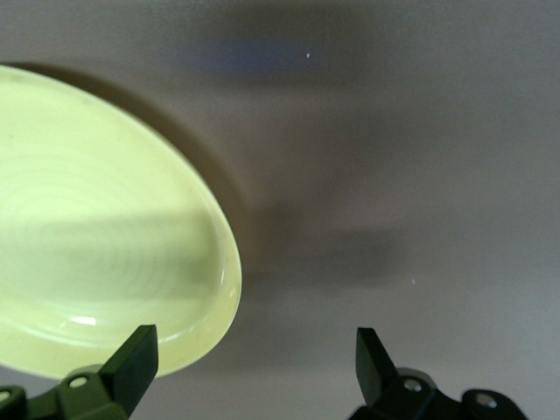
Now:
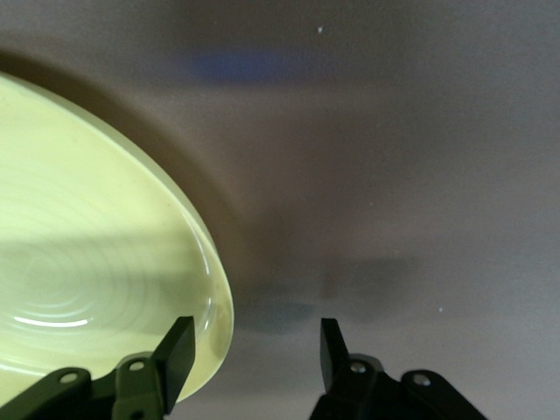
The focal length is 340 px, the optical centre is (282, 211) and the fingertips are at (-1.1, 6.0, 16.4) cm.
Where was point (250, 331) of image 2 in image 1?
[255, 301]
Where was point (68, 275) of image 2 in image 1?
[105, 251]
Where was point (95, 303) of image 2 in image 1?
[125, 276]
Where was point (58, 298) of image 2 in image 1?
[94, 272]
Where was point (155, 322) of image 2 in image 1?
[174, 293]
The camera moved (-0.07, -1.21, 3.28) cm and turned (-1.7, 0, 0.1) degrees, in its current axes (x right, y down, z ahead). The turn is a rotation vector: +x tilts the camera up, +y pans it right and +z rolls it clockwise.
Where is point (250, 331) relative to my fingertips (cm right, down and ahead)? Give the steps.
In image 1: (255, 301)
Lens distortion: small
Corrected for the turn = (255, 301) rotated by (1.7, 0, -0.1) degrees = (255, 290)
Disparity in y = 290 - 331 = -41 px
Pixels from centre = 290 - 211 = 79 px
Depth = (focal length × move down - pixels from centre × move ahead) / disparity = (340 × (-1.21) - 79 × 3.28) / (-41) = (-411.4 - 259.12) / (-41) = -670.52 / (-41) = 16.4 cm
Right of the camera = (x - centre x) × depth / focal length = (250 - 282) × 16.4 / 340 = -1.5 cm
Down from the camera = (y - centre y) × depth / focal length = (331 - 211) × 16.4 / 340 = 5.8 cm
Offset = (right, down, depth) - fingertips = (-1.5, 5.8, 16.4) - (-1.1, 6.0, 16.4) = (-0.4, -0.2, 0.0) cm
Between the fingers? yes
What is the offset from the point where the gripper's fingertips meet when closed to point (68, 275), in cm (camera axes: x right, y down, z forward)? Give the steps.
In image 1: (105, 251)
Lens distortion: small
Corrected for the turn = (105, 251) rotated by (1.7, 0, -0.1) degrees = (106, 241)
Disparity in x = 106 - 68 = 38 px
Pixels from centre = 106 - 282 = -176 px
Depth = (focal length × move right - pixels from centre × move ahead) / disparity = (340 × (-0.07) - (-176) × 3.28) / 38 = (-23.8 - (-577.28)) / 38 = 553.48 / 38 = 14.6 cm
Right of the camera = (x - centre x) × depth / focal length = (68 - 282) × 14.6 / 340 = -9.2 cm
Down from the camera = (y - centre y) × depth / focal length = (275 - 211) × 14.6 / 340 = 2.7 cm
Offset = (right, down, depth) - fingertips = (-9.2, 2.7, 14.6) - (-1.1, 6.0, 16.4) = (-8.1, -3.3, -1.8) cm
Between the fingers? no
